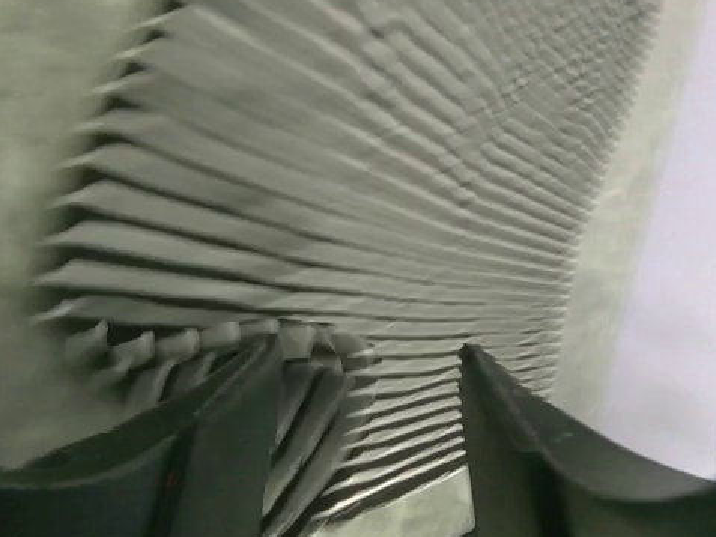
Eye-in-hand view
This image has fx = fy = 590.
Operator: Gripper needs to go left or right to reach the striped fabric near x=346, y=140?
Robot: Should be left.
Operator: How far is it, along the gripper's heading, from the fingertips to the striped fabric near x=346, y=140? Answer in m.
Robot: It's 0.100 meters.
